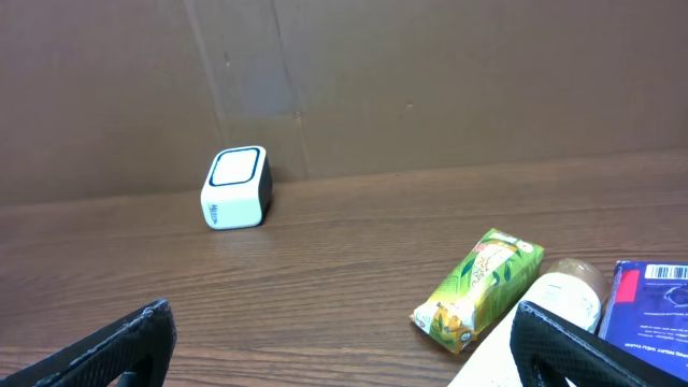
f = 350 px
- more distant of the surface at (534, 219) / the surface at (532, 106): the surface at (532, 106)
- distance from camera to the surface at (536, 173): 53.0 cm
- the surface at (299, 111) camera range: 59.8 cm
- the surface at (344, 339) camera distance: 31.1 cm
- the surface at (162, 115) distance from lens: 64.4 cm
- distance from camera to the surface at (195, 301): 38.8 cm
